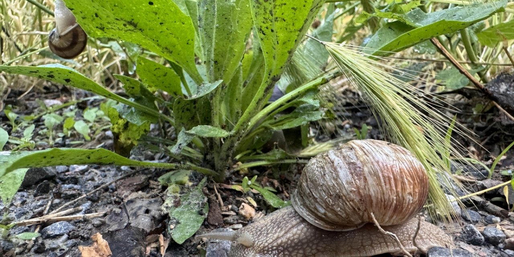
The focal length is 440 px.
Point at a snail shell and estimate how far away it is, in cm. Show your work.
Location: (361, 186)
Edge pixels: (291, 196), (427, 176)
Span in pixels = sqrt((427 - 291)**2 + (196 - 176)**2) = 137 px
Real span ~ 4.0 cm
Distance = focal length * real span / span in pixels = 440 * 4.0 / 137 = 12.8 cm
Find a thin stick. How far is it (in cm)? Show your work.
Location: (94, 190)
Edge pixels: (49, 213), (139, 170)
Span in pixels = sqrt((139 - 49)**2 + (213 - 170)**2) = 100 px
Real span ~ 3.6 cm
Distance = focal length * real span / span in pixels = 440 * 3.6 / 100 = 15.8 cm
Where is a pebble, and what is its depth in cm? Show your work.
Location: (57, 229)
Edge pixels: (41, 234), (74, 225)
Span in pixels = sqrt((74 - 41)**2 + (234 - 225)**2) = 34 px
Real span ~ 1.1 cm
Distance = focal length * real span / span in pixels = 440 * 1.1 / 34 = 14.2 cm
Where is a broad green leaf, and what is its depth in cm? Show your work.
Location: (188, 214)
Edge pixels: (174, 241), (206, 178)
Span in pixels = sqrt((206 - 174)**2 + (241 - 178)**2) = 71 px
Real span ~ 2.2 cm
Distance = focal length * real span / span in pixels = 440 * 2.2 / 71 = 13.6 cm
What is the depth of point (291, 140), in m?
0.187
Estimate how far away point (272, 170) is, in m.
0.180
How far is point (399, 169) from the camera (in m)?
0.126
